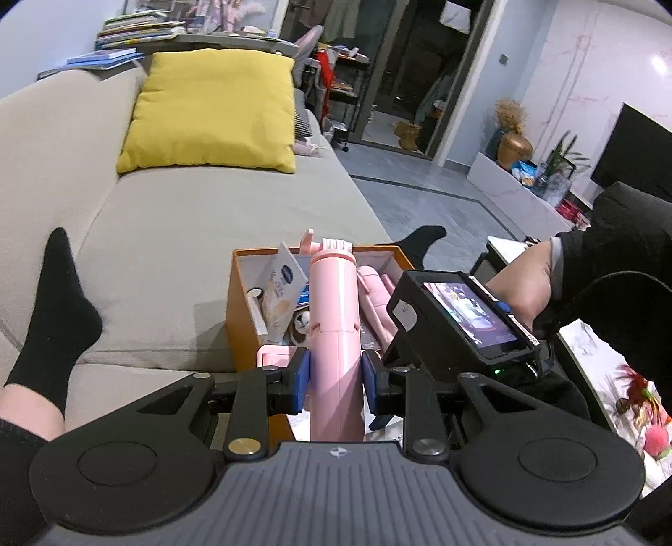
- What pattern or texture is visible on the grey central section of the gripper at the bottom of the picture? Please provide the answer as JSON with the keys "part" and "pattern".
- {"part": "grey central section of the gripper", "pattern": "parallel ridges"}
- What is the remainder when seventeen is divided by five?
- The remainder is two.
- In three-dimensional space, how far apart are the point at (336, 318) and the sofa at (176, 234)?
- 436 mm.
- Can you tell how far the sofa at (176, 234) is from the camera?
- 477 mm.
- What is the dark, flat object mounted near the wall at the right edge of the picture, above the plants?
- It appears to be a television with a dark screen.
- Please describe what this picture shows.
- A black gripper with blue-tipped jaws is positioned around a pink bottle in front of an open box of items on a light-coloured sofa, with a person's legs and hand visible in a living room.
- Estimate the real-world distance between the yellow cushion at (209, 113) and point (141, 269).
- 470 mm.
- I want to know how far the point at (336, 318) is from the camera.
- 143 mm.
